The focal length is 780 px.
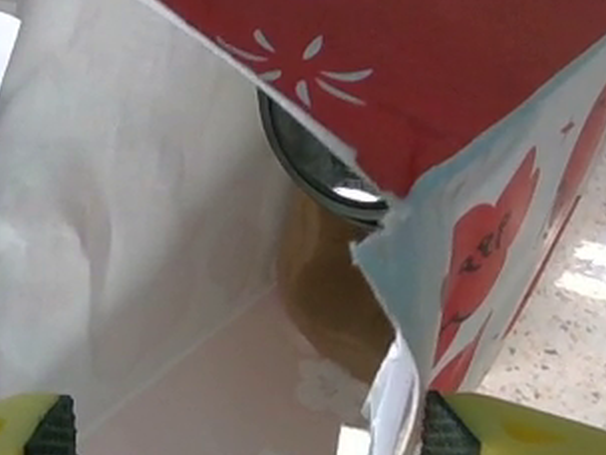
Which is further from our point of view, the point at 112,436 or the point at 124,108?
the point at 112,436

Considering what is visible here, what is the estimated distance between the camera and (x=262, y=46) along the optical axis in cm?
9.5

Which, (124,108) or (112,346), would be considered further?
(112,346)

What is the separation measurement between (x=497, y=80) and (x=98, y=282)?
0.188 m

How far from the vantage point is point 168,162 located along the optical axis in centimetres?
27.5

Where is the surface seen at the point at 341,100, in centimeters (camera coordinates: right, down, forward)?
(0.4, -1.5, 9.1)

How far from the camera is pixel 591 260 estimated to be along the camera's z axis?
0.344 meters

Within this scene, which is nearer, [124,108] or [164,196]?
[124,108]

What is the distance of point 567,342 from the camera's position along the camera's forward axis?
1.194 feet

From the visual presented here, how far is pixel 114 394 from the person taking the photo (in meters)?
0.295

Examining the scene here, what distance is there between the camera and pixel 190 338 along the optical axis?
1.078 feet

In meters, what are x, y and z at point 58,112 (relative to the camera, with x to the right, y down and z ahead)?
(-0.070, -0.033, 0.217)

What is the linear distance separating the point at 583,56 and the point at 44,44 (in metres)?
0.125

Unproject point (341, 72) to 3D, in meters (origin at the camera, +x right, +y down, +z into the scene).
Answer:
(0.005, -0.019, 0.097)

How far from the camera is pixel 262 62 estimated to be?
91 mm

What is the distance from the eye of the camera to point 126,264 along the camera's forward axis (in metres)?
0.278

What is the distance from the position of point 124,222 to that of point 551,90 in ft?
0.593

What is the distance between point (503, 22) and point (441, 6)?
1.2 cm

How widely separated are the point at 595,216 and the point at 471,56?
9.45 inches

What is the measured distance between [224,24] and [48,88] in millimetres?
127

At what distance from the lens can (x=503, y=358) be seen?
382 millimetres
